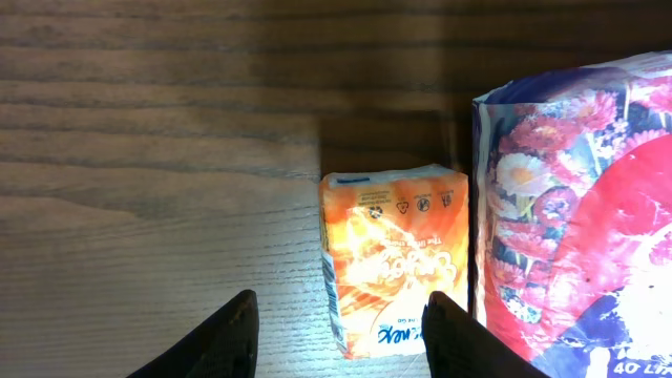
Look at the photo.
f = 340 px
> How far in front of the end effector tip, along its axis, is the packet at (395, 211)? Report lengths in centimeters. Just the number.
3.1
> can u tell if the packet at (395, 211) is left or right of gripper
right
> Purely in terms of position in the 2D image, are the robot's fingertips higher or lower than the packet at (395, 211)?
lower
